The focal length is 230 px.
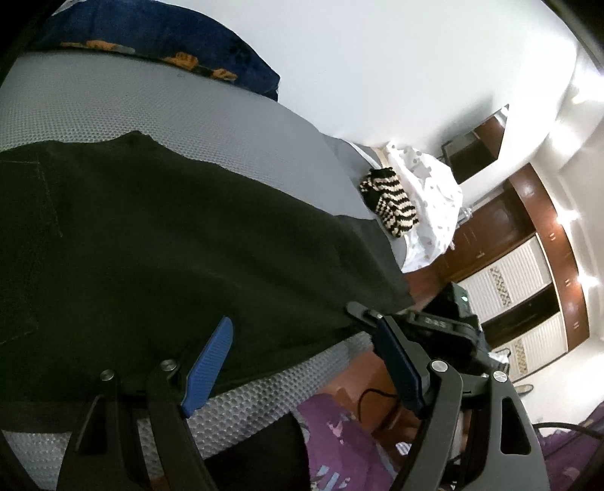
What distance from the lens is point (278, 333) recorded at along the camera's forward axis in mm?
189

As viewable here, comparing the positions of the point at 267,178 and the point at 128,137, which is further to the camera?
the point at 267,178

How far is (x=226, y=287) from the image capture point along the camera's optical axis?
174 millimetres

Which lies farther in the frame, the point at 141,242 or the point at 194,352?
the point at 141,242

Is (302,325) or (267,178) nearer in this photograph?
(302,325)

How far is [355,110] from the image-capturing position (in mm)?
714

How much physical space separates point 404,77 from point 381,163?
0.383 metres

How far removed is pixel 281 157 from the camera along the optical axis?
0.378m

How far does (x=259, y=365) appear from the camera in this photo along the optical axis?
16.2cm

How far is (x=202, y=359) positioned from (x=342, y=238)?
262 mm

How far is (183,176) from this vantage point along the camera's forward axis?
0.178 metres

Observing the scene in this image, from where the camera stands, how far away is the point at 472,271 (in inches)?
125.34

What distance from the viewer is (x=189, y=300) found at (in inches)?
5.73

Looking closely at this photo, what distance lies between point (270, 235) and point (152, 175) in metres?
0.129

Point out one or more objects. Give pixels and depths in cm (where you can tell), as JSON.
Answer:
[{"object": "blue patterned pillow", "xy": [181, 41]}, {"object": "pants", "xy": [158, 241], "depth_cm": 14.7}, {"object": "grey mattress bed", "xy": [234, 125], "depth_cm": 32.5}]

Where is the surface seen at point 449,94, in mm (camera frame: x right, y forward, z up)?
(667, 714, 738)

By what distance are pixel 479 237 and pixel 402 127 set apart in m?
3.500

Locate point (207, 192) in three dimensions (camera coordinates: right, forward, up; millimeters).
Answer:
(-87, 193, 57)
